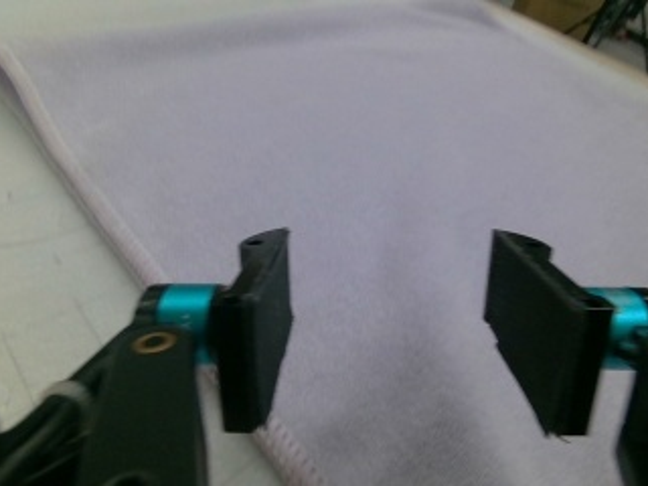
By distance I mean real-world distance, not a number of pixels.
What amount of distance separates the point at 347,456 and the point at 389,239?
0.09 meters

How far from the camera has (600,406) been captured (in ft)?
0.45

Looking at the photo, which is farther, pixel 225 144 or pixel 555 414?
pixel 225 144

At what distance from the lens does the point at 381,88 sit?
0.909 ft

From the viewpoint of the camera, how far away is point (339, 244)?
177mm

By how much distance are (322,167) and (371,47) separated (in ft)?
0.52

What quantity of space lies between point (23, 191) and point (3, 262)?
1.40 inches

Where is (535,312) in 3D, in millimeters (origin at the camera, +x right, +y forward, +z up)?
(39, 80, -13)

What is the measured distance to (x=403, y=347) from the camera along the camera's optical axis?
0.485 feet

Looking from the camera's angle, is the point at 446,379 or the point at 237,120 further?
the point at 237,120

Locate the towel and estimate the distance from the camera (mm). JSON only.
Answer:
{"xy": [373, 130], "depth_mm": 240}

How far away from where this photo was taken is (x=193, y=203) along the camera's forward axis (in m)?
0.18

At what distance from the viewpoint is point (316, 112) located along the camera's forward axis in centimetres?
24.4

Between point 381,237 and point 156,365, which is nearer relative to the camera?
point 156,365

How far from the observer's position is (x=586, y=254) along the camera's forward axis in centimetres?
19.6

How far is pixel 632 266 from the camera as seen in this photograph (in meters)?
0.20

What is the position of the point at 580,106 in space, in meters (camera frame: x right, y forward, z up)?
(0.188, 0.312, 0.101)

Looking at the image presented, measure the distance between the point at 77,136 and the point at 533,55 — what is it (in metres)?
0.36
